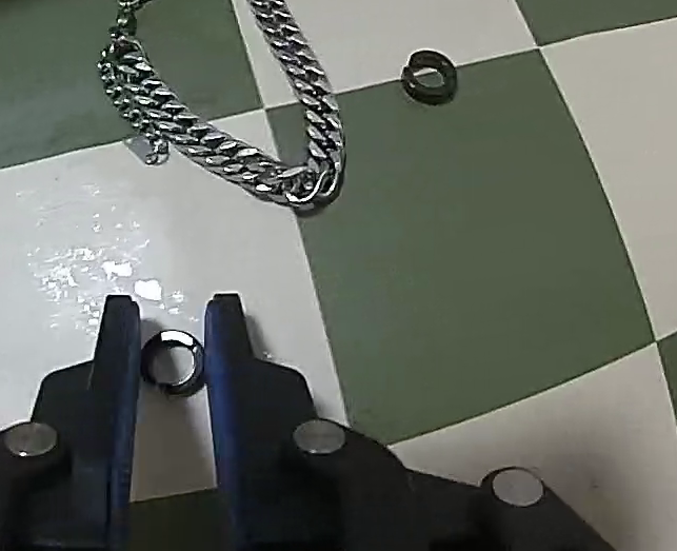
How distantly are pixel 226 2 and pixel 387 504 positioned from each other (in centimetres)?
13.0

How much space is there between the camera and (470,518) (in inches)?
3.20

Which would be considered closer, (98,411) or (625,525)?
(98,411)

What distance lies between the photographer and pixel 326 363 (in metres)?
0.135

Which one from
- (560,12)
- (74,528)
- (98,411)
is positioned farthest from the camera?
(560,12)

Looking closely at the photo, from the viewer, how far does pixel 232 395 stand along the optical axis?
99 millimetres

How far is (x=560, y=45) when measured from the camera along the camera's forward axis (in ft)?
0.530

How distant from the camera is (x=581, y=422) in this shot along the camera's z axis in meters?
0.137

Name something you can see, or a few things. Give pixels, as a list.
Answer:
- ring [173,359]

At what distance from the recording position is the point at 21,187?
0.136 meters

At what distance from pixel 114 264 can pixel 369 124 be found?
6.7 centimetres

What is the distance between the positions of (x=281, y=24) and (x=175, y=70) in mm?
30

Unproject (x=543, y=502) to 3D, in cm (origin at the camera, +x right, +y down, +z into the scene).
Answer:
(2.8, 3.0, 7.9)

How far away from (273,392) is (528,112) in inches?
3.85

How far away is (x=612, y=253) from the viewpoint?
14.8cm

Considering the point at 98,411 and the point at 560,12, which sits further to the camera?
the point at 560,12

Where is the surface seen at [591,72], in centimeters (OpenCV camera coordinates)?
(7.1, -5.0, 16.0)

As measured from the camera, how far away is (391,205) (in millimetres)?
145
